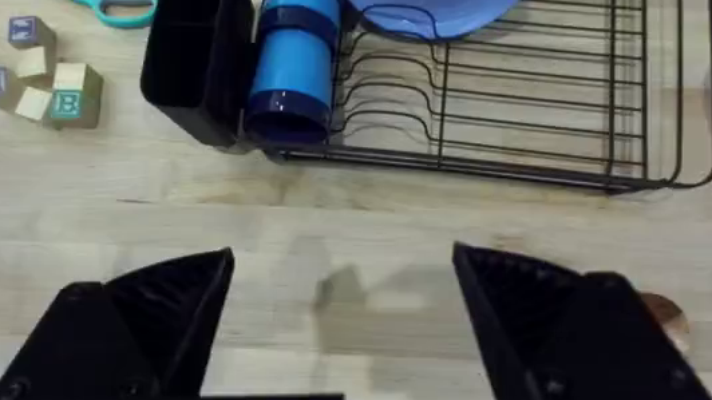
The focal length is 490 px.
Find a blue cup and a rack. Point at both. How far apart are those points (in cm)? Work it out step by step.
Blue cup: pixel (291, 103), depth ≈ 40.5 cm
Rack: pixel (527, 101), depth ≈ 49.6 cm
Gap across the image ≈ 23.3 cm
Depth gap = 49.6 − 40.5 = 9.1 cm
Total distance = √(gap across the image² + depth gap²) = √(23.3² + 9.1²) = 25.0 cm
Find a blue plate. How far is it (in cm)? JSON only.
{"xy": [466, 3], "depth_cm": 46.5}
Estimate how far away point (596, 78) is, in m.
0.498
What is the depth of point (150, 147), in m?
0.503
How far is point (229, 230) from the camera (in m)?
0.482
